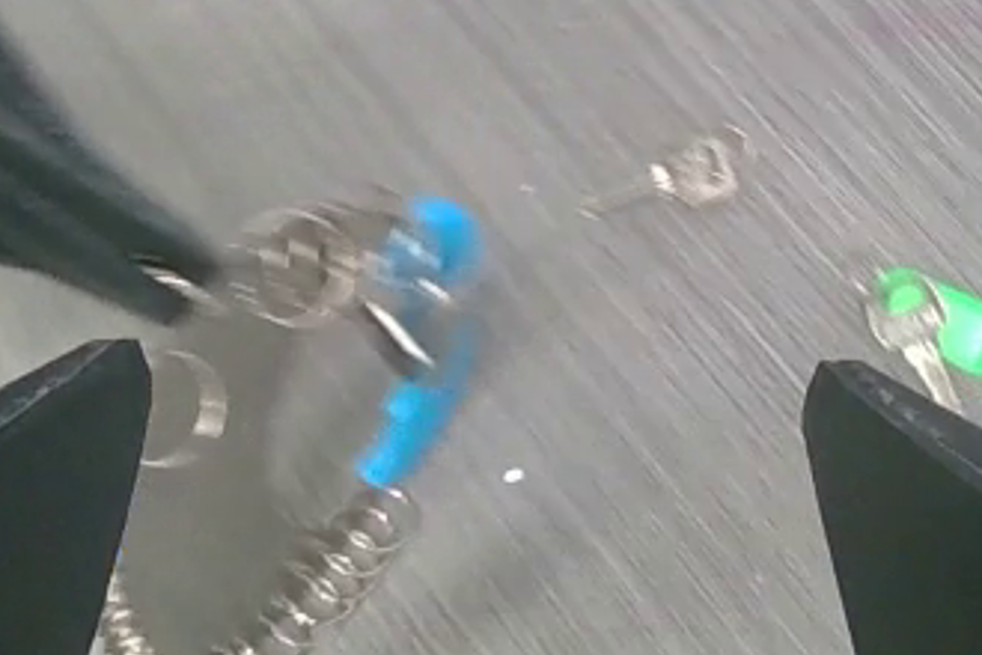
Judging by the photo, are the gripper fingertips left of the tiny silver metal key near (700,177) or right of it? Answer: left
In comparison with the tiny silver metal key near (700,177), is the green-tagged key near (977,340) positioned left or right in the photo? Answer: right
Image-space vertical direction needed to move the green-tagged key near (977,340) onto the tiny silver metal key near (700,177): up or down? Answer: up
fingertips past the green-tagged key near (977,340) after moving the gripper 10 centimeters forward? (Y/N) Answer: N
